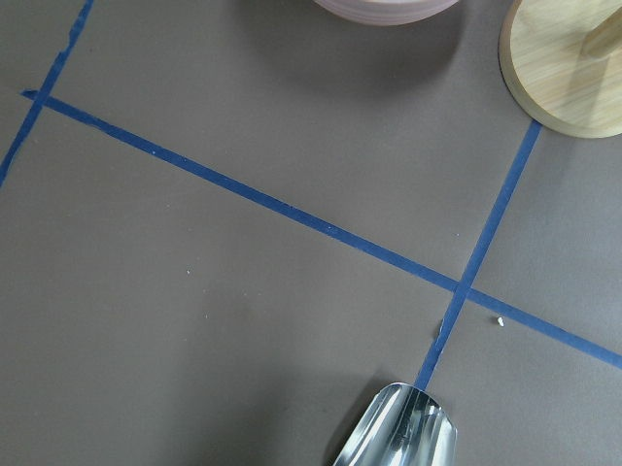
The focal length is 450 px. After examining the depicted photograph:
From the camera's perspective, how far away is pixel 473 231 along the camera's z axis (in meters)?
0.38

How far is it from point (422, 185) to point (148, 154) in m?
0.24

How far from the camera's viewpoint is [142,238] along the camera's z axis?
1.250 ft

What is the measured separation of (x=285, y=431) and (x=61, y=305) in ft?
0.70

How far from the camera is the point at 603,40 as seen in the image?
0.35 metres

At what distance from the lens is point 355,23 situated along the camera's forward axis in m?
0.39

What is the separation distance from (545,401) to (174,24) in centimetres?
44.8

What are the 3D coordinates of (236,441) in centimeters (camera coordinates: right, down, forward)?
(-6.2, 17.2, 36.8)

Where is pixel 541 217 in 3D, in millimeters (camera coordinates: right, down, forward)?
(193, -11, 377)

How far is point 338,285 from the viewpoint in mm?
375

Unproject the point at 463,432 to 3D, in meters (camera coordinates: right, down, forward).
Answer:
(0.123, 0.164, 0.366)

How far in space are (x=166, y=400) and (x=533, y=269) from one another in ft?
1.06

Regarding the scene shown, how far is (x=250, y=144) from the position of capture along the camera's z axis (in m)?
0.39

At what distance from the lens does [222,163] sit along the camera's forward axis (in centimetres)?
38.5

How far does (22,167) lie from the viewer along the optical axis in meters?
0.39

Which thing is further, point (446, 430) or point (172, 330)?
point (172, 330)

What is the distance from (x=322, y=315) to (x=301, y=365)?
45 millimetres

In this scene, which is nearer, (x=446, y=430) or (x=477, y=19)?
(x=446, y=430)

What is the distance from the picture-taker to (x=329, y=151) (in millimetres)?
384

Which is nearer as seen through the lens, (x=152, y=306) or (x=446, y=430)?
(x=446, y=430)

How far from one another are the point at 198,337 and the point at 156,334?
0.04 metres
